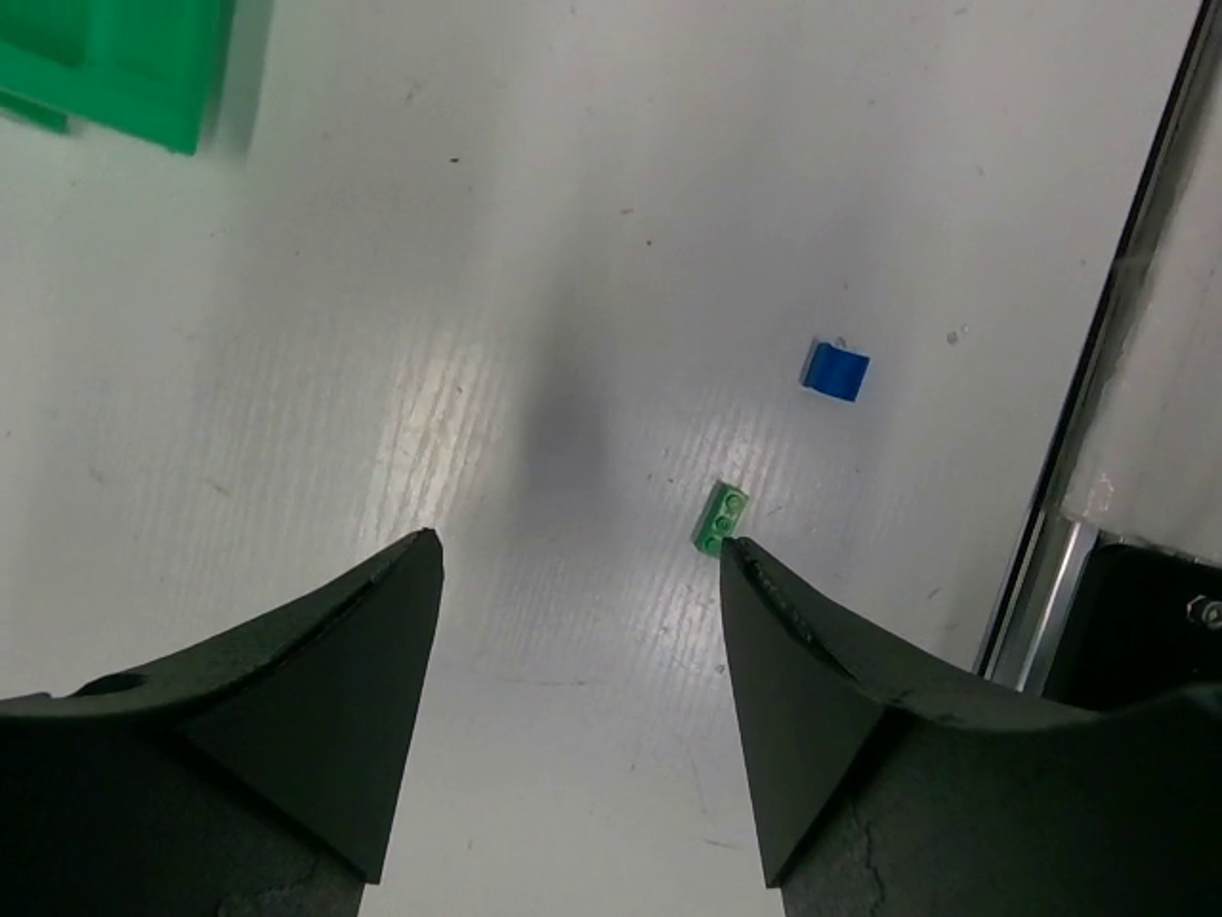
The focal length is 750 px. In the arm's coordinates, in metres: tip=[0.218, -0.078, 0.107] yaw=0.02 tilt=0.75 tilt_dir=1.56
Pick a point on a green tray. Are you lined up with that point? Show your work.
Green tray: at (125, 65)
Spot straight below the gripper: (585, 476)
Error right in the image ~ -0.121 m
Error up in the image ~ 0.114 m
Image right, in the arm's axes = (cos(yaw), sin(yaw)) = (cos(0.02), sin(0.02)) = (1.000, 0.020)
Image up, in the arm's axes = (-sin(yaw), cos(yaw)) = (-0.020, 1.000)
Move = error right * image right + error up * image up = -0.121 * (1.000, 0.020) + 0.114 * (-0.020, 1.000) = (-0.123, 0.112) m
New position = tip + move = (0.218, -0.078) + (-0.123, 0.112) = (0.095, 0.034) m
Distance to move = sqrt((-0.123)**2 + 0.112**2) = 0.166 m
Lined up (within 0.02 m)? 0.166 >= 0.02, so no
